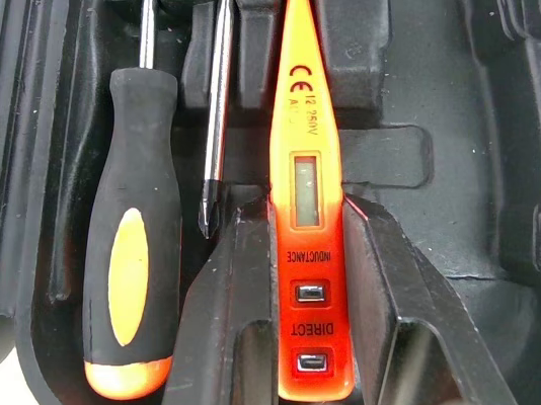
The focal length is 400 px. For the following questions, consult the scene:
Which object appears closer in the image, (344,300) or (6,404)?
(344,300)

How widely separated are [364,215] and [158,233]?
0.158 ft

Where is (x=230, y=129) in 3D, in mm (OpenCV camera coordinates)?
(-12, -22, 120)

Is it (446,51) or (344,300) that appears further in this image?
(446,51)

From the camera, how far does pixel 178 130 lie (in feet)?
0.384

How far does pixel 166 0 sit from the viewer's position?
11.1 centimetres

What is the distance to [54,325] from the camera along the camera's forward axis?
0.320ft

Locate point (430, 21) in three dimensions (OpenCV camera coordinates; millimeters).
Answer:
(50, -57, 122)

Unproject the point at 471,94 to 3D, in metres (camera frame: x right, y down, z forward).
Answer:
(0.061, -0.033, 0.118)

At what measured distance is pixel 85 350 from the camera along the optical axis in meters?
0.094

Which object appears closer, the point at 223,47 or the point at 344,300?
the point at 344,300

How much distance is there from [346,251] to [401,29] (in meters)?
0.078

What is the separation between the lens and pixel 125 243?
94mm

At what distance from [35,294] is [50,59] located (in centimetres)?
5.9

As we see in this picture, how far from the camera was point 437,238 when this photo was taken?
0.374 feet

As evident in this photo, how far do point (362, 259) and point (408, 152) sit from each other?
5.5 cm

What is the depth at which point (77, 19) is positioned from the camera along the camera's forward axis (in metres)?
0.106

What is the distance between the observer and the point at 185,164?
0.115 meters

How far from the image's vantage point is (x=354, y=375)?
0.290 ft

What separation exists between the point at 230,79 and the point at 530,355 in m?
0.109
